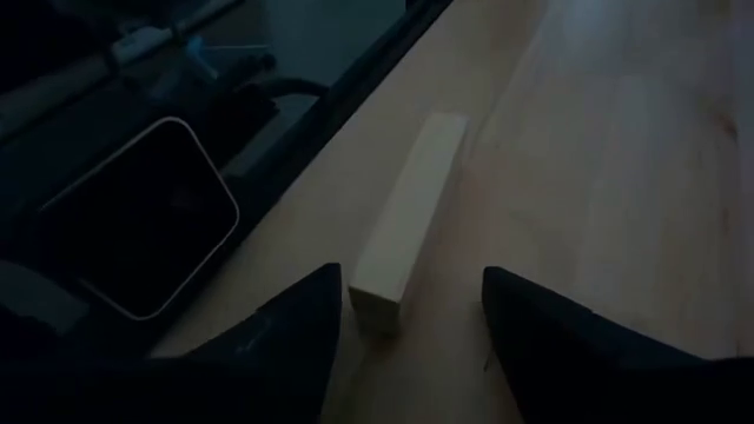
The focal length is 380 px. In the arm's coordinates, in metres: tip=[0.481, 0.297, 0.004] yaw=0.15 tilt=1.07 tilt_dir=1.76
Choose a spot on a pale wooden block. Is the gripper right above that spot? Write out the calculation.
Pale wooden block: pixel (378, 287)
Spot straight below the gripper: (417, 278)
Gap right in the image: about -0.010 m
Gap up in the image: about -0.011 m
Image right, in the arm's axes = (cos(yaw), sin(yaw)) = (cos(0.15), sin(0.15)) = (0.989, 0.149)
Image up, in the arm's axes = (-sin(yaw), cos(yaw)) = (-0.149, 0.989)
Move = gap right * image right + gap up * image up = -0.010 * (0.989, 0.149) + (-0.011) * (-0.149, 0.989) = (-0.008, -0.012) m
Goal = tip + move = (0.481, 0.297) + (-0.008, -0.012) = (0.473, 0.285) m
Distance to move = sqrt((-0.008)^2 + (-0.012)^2) = 0.014 m
Lined up (within 0.02 m)? 0.014 < 0.02, so yes
